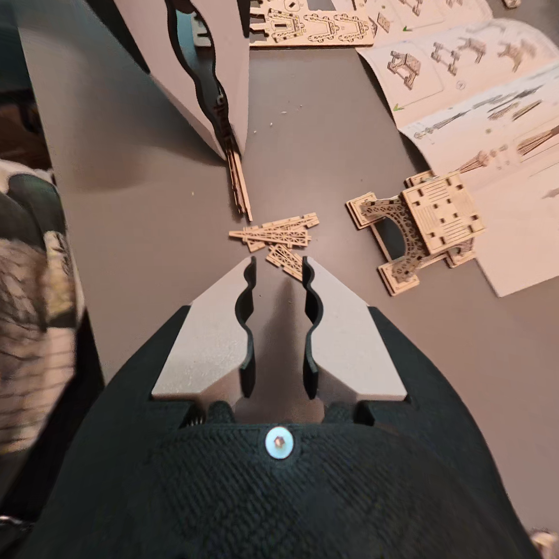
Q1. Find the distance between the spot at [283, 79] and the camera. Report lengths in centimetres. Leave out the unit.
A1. 20.7

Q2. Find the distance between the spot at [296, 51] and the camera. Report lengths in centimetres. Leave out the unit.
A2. 21.3

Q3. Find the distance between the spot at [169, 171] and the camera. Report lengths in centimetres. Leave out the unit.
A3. 18.2

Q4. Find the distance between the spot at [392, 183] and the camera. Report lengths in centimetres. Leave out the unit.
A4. 20.2

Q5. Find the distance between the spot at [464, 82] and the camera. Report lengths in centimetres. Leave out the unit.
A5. 21.3

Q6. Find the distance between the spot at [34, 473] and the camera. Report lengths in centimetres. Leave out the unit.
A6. 17.6

